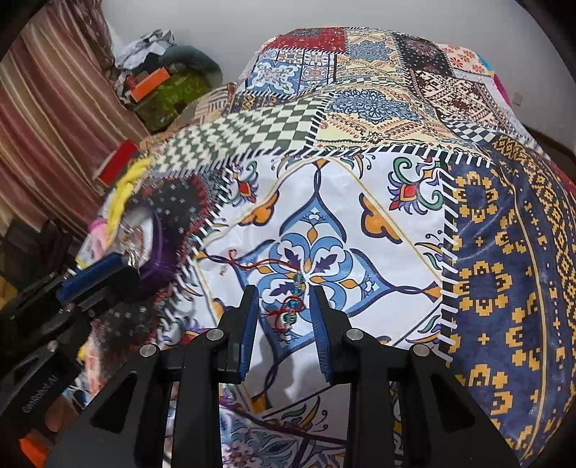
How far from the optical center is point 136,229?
204mm

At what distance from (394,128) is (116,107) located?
1898 mm

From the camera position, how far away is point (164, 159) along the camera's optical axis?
0.284 meters

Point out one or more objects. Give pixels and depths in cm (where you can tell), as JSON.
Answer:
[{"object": "purple-rimmed tin", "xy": [160, 248], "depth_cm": 17.3}, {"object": "striped curtain", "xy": [46, 118]}]

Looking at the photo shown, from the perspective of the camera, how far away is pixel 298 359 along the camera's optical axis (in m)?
0.121

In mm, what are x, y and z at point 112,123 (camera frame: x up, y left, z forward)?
(880, 1294, 1164)

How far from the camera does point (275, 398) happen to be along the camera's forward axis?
0.357 ft

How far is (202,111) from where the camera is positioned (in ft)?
2.844

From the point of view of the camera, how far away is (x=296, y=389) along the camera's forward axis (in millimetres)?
110

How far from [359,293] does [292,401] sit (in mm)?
80

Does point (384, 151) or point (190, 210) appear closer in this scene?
point (384, 151)

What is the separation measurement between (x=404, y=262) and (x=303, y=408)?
0.112 m

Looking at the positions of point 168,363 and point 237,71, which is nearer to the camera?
point 168,363

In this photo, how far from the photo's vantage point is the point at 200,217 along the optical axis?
20.9 centimetres

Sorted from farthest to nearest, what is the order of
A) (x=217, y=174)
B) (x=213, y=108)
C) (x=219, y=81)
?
(x=219, y=81) > (x=213, y=108) > (x=217, y=174)

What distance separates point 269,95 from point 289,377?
499mm

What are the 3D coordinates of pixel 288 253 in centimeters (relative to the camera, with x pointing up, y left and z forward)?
(-1.1, -0.5, 16.3)

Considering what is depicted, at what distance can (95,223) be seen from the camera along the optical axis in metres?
0.514
